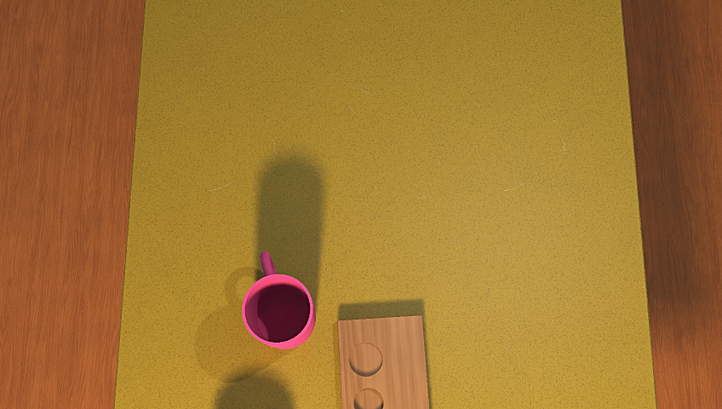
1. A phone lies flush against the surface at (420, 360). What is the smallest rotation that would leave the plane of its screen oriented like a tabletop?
Approximately 0 degrees
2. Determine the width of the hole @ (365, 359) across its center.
Approximately 4 centimetres
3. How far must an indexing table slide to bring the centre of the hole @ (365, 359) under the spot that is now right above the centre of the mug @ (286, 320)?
Approximately 10 centimetres
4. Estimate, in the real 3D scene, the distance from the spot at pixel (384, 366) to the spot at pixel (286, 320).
Approximately 12 centimetres
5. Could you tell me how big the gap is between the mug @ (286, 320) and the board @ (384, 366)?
Approximately 2 centimetres
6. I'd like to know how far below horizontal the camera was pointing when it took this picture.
Approximately 76 degrees
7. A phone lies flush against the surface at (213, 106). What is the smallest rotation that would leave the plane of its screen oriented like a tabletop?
Approximately 0 degrees
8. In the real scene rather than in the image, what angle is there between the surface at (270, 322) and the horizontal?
Approximately 0 degrees
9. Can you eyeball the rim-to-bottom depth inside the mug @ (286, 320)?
Approximately 8 centimetres
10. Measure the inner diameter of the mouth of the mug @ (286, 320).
Approximately 7 centimetres
